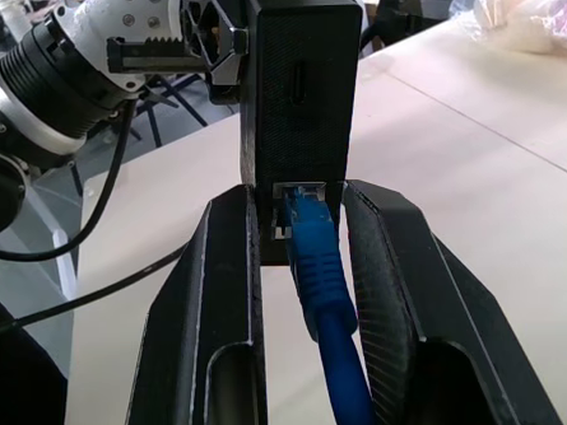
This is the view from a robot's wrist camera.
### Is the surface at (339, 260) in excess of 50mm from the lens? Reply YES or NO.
YES

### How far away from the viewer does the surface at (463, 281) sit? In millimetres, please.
The depth of the surface at (463, 281) is 69mm.

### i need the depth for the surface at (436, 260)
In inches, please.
Looking through the camera, the surface at (436, 260) is about 2.8in away.

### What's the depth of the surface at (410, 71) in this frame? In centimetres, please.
From where the picture was taken, the surface at (410, 71) is about 61.1cm away.

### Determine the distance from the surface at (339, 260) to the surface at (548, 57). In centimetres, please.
distance from the surface at (339, 260) to the surface at (548, 57) is roughly 52.7cm

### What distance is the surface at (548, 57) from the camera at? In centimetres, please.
From the viewpoint of this photo, the surface at (548, 57) is 51.6cm away.

